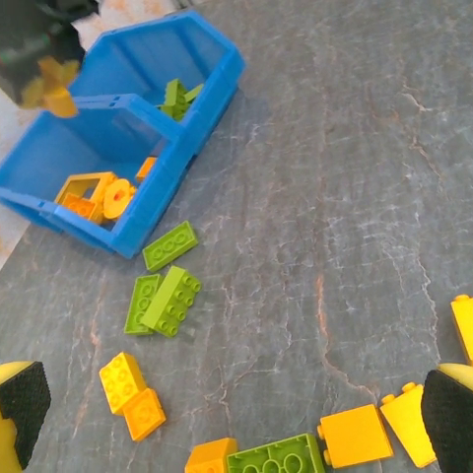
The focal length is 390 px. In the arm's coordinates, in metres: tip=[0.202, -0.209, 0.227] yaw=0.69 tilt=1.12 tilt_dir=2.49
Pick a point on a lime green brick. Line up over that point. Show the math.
Lime green brick: at (179, 240)
Going straight down, the gripper lands at: (379, 458)
Gap right in the picture: about -0.171 m
Gap up in the picture: about 0.223 m
Picture right, in the arm's axes = (cos(yaw), sin(yaw)) = (cos(0.69), sin(0.69)) = (0.771, 0.637)
Picture up, in the arm's axes = (-sin(yaw), cos(yaw)) = (-0.637, 0.771)
Move = gap right * picture right + gap up * picture up = -0.171 * (0.771, 0.637) + 0.223 * (-0.637, 0.771) = (-0.274, 0.063) m
Goal = tip + move = (0.202, -0.209) + (-0.274, 0.063) = (-0.072, -0.146) m
Length of the move = sqrt((-0.274)^2 + 0.063^2) = 0.281 m
Lined up already (within 0.02 m)? 0.281 >= 0.02, so no
